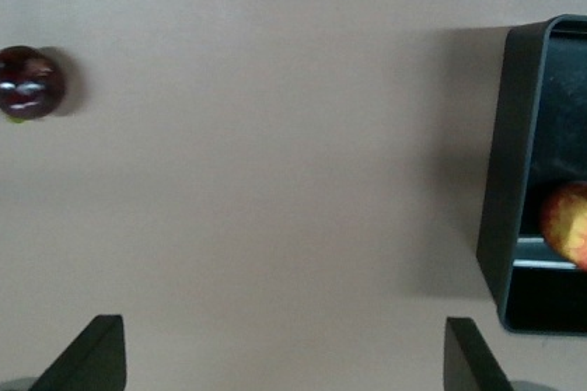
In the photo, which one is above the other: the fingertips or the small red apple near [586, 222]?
The small red apple near [586, 222] appears above the fingertips in the photo.

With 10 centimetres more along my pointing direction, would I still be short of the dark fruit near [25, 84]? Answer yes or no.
yes

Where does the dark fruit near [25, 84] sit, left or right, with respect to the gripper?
Confirmed: left.

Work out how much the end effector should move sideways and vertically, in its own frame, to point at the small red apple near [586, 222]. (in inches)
It's 8.9 inches right and 1.1 inches down.

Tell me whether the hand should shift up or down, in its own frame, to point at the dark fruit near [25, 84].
You'd move up.

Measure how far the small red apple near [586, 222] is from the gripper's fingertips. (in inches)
I'd put it at 13.9 inches.

